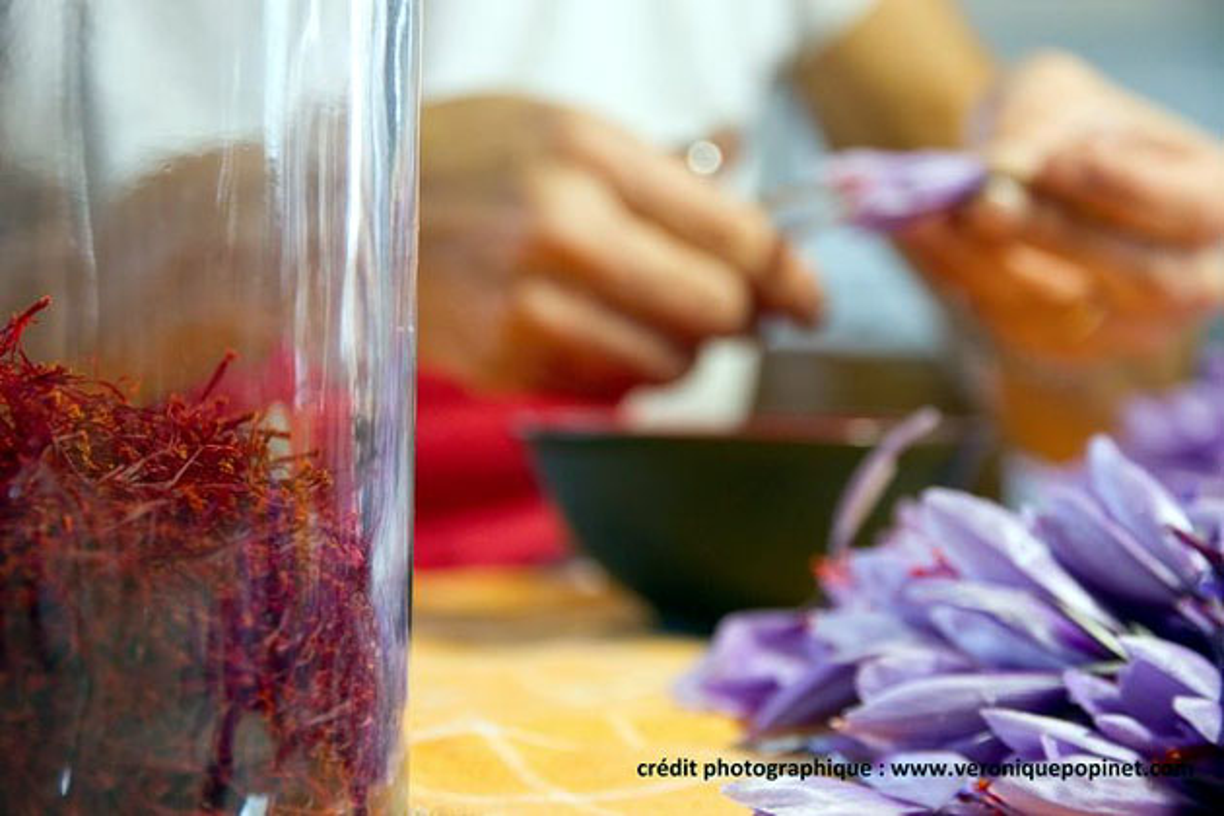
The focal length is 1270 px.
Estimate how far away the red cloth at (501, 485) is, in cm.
84.9
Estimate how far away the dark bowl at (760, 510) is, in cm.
46.1
